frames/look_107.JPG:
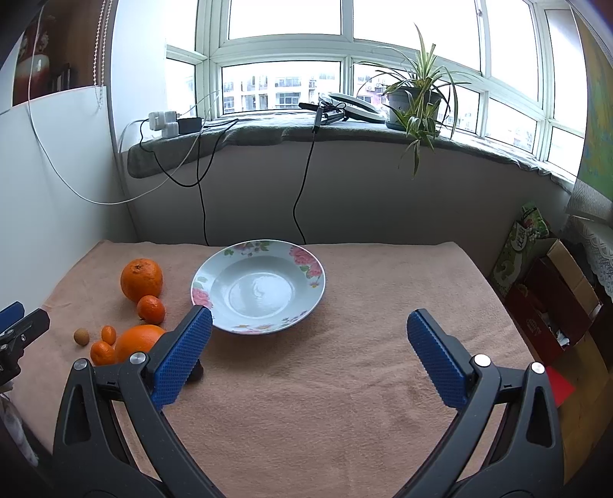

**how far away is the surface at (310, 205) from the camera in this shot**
approx. 51.9 cm

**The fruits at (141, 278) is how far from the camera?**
approx. 27.0 cm

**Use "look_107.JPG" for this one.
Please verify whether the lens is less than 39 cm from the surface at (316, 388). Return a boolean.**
true

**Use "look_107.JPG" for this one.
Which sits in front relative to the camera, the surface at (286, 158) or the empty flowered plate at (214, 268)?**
the empty flowered plate at (214, 268)

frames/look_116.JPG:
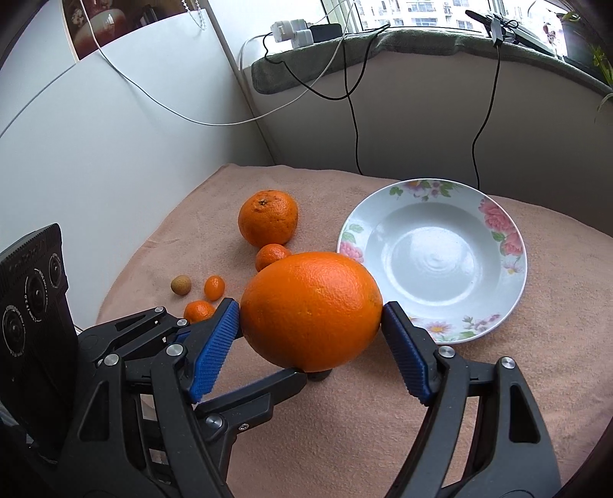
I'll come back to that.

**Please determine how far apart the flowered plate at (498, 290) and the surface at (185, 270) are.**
approx. 36.1 cm

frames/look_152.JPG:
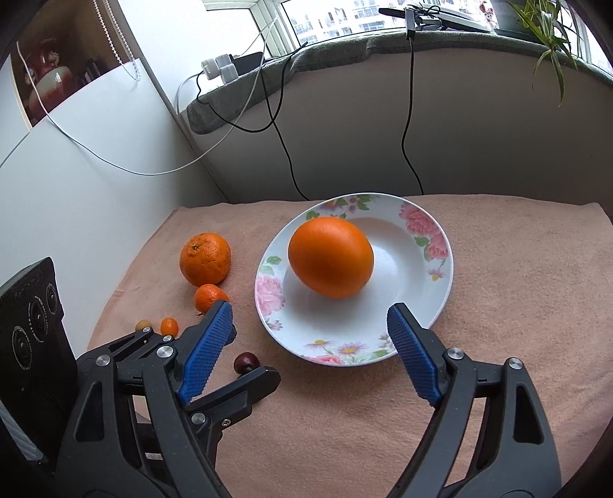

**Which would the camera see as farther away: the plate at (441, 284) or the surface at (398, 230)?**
the surface at (398, 230)

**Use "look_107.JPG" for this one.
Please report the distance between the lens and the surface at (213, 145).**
approx. 44.4 cm

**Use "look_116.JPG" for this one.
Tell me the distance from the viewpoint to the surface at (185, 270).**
approx. 29.7 cm

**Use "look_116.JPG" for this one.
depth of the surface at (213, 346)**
approx. 8.0 cm

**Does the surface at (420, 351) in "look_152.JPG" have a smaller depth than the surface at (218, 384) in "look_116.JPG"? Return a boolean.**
true

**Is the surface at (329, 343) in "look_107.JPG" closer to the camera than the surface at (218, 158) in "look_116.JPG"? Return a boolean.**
true

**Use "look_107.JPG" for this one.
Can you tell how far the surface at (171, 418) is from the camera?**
approx. 15.5 cm

